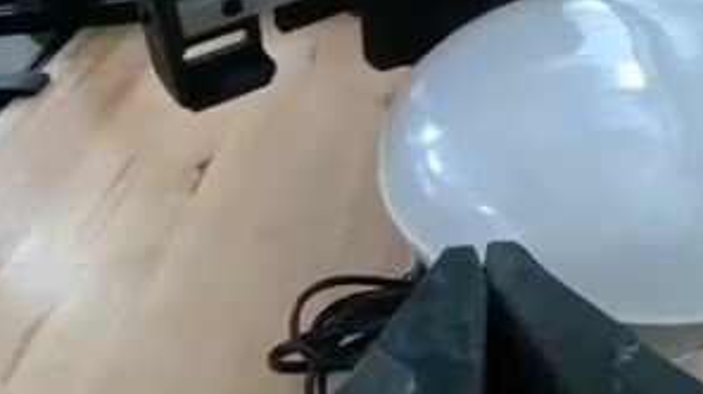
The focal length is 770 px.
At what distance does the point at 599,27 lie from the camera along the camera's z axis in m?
0.163

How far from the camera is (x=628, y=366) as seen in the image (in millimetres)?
67

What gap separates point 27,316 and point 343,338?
0.515ft

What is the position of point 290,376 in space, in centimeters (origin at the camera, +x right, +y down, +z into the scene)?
(-2.3, 7.1, 31.2)

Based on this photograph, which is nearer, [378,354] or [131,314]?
[378,354]

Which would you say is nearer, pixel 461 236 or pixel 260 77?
pixel 461 236

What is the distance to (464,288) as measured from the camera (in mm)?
87

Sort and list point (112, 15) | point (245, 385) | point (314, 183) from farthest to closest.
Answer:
1. point (112, 15)
2. point (314, 183)
3. point (245, 385)

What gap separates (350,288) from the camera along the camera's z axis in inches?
13.55

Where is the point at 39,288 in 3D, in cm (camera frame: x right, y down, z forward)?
(-15.0, 4.4, 38.5)

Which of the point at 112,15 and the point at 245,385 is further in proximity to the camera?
the point at 112,15

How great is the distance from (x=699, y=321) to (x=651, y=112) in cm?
4.5

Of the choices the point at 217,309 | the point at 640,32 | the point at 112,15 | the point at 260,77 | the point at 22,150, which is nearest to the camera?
the point at 640,32

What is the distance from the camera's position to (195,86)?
0.218m

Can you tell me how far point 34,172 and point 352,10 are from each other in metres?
0.310

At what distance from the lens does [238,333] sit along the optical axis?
0.336 m

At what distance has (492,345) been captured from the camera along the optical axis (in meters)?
0.087

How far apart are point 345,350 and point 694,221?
204mm

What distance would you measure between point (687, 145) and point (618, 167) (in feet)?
0.044

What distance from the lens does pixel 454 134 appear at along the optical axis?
0.150 meters

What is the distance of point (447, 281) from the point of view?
0.292 feet

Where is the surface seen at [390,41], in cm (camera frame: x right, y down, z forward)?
(1.2, -4.6, 22.4)

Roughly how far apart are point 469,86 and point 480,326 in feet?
0.292
